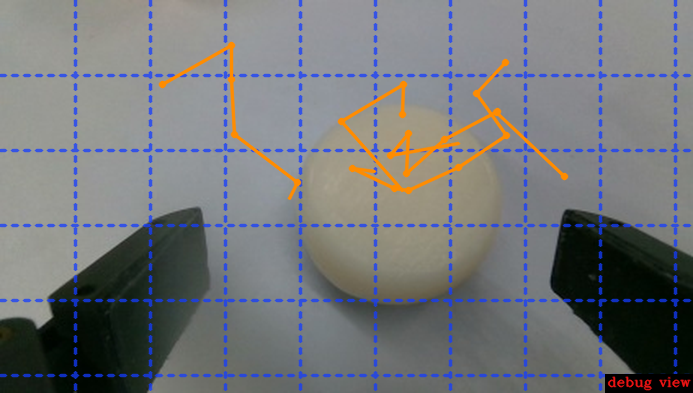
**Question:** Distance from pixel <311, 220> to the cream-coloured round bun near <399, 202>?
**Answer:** About 2.7 centimetres

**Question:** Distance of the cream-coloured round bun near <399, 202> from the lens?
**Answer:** About 10.5 centimetres

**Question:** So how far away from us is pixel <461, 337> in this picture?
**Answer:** About 12.5 centimetres

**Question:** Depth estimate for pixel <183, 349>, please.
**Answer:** About 13.0 centimetres

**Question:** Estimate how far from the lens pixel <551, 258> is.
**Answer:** About 13.2 centimetres

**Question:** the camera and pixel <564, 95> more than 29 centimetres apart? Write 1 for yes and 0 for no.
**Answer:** 0

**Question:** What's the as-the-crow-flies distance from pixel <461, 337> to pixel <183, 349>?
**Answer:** About 10.1 centimetres

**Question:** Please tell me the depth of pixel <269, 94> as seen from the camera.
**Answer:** About 17.0 centimetres

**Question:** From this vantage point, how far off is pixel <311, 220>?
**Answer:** About 10.9 centimetres

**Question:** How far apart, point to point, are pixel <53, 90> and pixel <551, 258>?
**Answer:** About 24.6 centimetres

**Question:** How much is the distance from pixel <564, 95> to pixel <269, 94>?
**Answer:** About 13.5 centimetres

